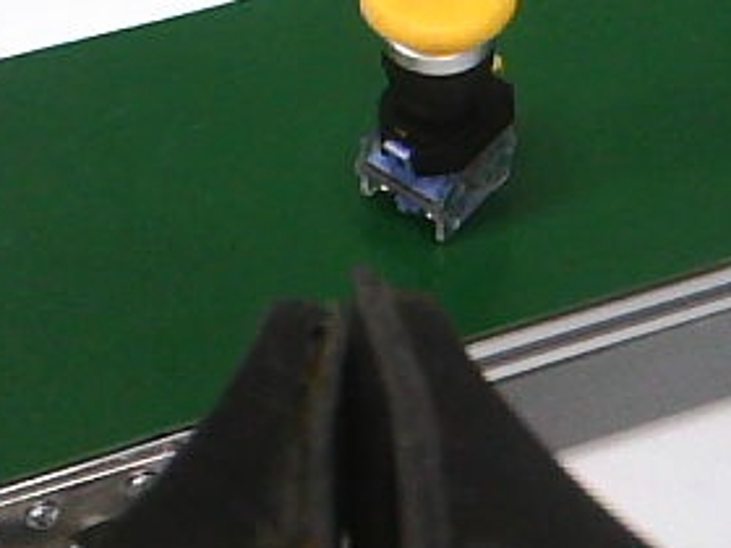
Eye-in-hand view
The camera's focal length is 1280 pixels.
Question: Could you work out the distance between the spot at pixel (625, 403) and the spot at pixel (405, 160) in cm? No need to be exact. Spell it out.
Answer: ten centimetres

Question: If you measured from the camera, would the spot at pixel (651, 486) or the spot at pixel (520, 468) be closer?
Answer: the spot at pixel (520, 468)

Question: Report the depth value at the spot at pixel (405, 160). Measure in cm. No need to be exact. Spell it out.
Answer: thirty-four centimetres

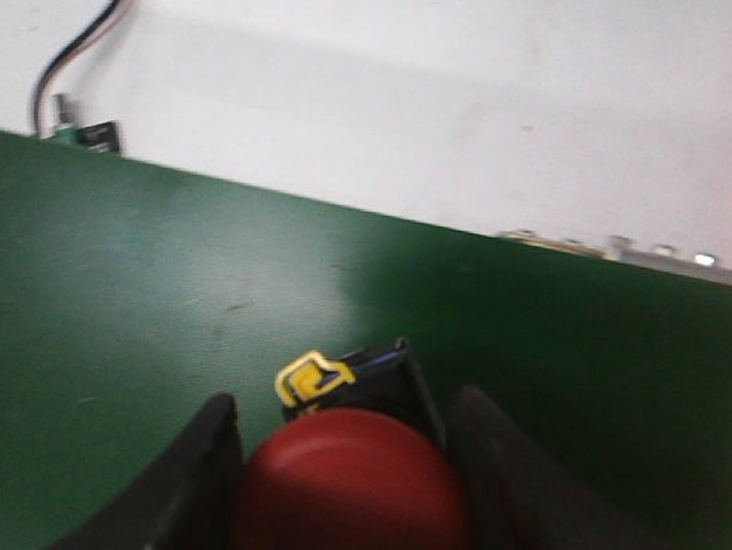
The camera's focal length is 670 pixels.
Question: Could you work out the distance between the spot at pixel (131, 201) and the spot at pixel (3, 247) in cm? No need to be exact. Spell it out.
Answer: five centimetres

Question: If you measured from the camera, would the spot at pixel (525, 421) or the spot at pixel (477, 464) be closer?
Answer: the spot at pixel (477, 464)

Question: Report the depth value at the spot at pixel (620, 505). Measure in cm. No need to be exact. Spell it out.
Answer: twenty-two centimetres

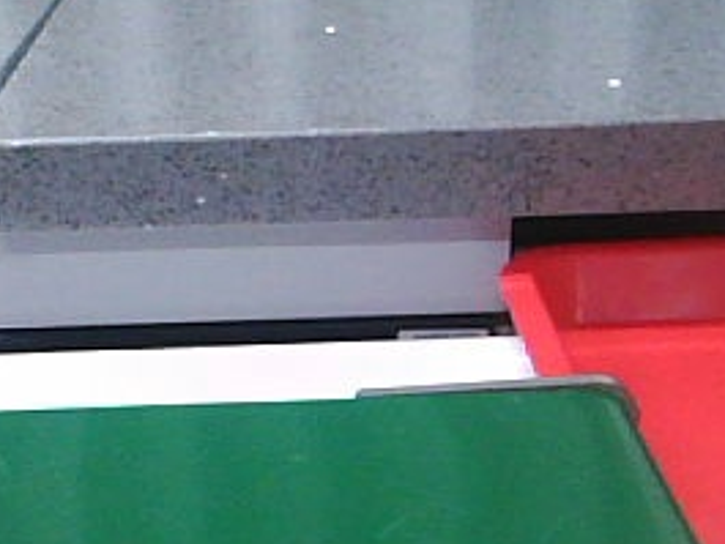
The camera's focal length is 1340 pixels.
Question: Could you work out the distance between the spot at pixel (233, 381) and the spot at pixel (116, 515) in cm? No need to be exact. Spell it out.
Answer: twenty-one centimetres

Question: If you measured from the camera, would the spot at pixel (116, 515) or the spot at pixel (496, 146) be closer?
Answer: the spot at pixel (116, 515)

Question: Report the depth value at the spot at pixel (170, 419). Measure in cm. No need to be exact. Spell it out.
Answer: thirty-seven centimetres

